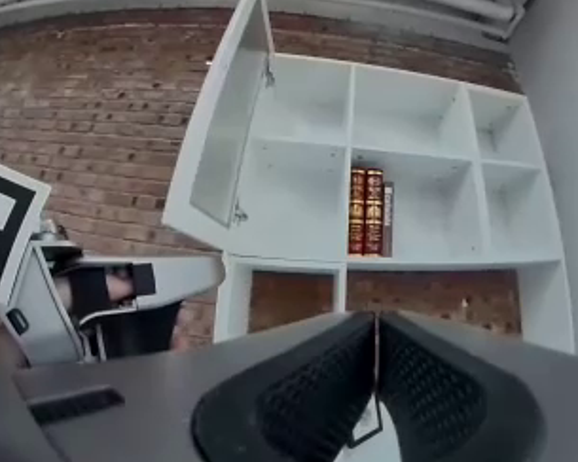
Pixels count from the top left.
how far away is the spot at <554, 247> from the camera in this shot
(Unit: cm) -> 65.0 centimeters
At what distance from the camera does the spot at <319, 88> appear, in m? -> 0.948 meters
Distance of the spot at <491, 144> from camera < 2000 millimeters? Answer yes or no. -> yes
